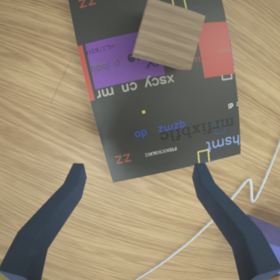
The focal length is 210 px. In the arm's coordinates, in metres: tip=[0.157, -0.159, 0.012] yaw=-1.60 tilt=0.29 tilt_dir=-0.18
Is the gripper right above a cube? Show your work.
Cube: at (168, 35)
Where the gripper would land: (137, 151)
Gap right in the picture ~ 0.017 m
Gap up in the picture ~ 0.086 m
Picture right, in the arm's axes = (cos(yaw), sin(yaw)) = (cos(-1.60), sin(-1.60)) = (-0.029, -1.000)
Picture up, in the arm's axes = (-sin(yaw), cos(yaw)) = (1.000, -0.029)
Move = gap right * picture right + gap up * picture up = 0.017 * (-0.029, -1.000) + 0.086 * (1.000, -0.029) = (0.086, -0.019) m
New position = tip + move = (0.157, -0.159) + (0.086, -0.019) = (0.243, -0.178) m
Distance to move = sqrt(0.086**2 + (-0.019)**2) = 0.088 m
Lined up (within 0.02 m)? 0.088 >= 0.02, so no
